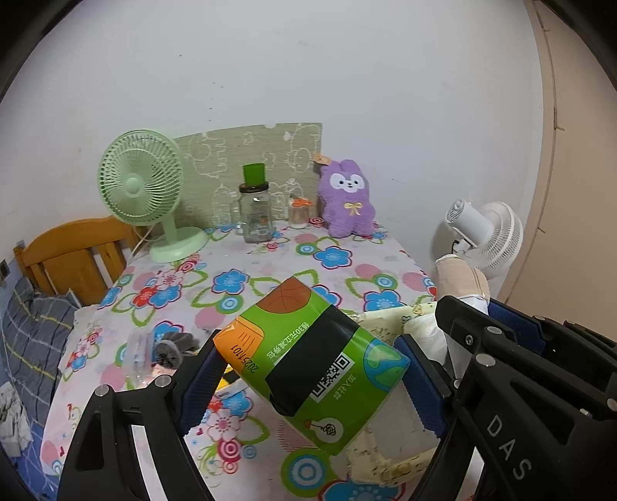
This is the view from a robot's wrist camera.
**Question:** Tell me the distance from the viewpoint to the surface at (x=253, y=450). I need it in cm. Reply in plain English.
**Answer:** From the look of it, the surface at (x=253, y=450) is 19.2 centimetres from the camera.

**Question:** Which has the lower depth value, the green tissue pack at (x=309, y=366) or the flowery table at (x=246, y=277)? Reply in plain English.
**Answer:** Of the two, the green tissue pack at (x=309, y=366) and the flowery table at (x=246, y=277), the one nearest the camera is the green tissue pack.

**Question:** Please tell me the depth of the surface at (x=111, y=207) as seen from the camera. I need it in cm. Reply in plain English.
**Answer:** The depth of the surface at (x=111, y=207) is 37.5 centimetres.

